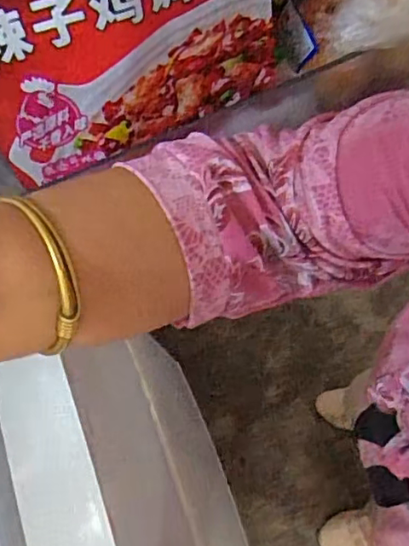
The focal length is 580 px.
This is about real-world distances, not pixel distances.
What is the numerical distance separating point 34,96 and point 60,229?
0.101 metres

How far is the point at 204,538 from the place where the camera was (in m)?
1.263

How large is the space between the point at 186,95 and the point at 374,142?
11.9cm

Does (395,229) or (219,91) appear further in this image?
(219,91)

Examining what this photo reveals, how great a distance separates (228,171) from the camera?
0.859 feet

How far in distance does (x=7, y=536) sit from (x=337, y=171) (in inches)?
9.15

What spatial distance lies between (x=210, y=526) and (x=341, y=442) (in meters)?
0.335

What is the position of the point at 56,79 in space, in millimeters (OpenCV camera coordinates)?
(-71, -93, 284)

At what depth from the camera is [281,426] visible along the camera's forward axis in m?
1.339

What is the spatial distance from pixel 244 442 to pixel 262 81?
1.104m

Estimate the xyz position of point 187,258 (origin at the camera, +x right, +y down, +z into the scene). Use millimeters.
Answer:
(-7, -6, 252)

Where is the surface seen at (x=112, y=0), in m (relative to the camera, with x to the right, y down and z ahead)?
(-0.042, -0.123, 0.263)

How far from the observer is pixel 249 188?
26.2cm

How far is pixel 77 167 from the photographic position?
1.067ft

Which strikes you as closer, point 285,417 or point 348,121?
point 348,121

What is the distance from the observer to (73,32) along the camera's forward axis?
0.269 metres

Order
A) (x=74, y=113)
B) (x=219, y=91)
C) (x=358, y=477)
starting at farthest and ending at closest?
(x=358, y=477) → (x=219, y=91) → (x=74, y=113)

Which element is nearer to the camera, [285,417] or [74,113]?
[74,113]

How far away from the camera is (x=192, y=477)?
1294 millimetres

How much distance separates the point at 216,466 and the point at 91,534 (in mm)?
946

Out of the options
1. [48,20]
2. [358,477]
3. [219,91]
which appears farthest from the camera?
[358,477]

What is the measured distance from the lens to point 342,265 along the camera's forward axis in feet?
0.947

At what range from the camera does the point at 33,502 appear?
1.317 ft
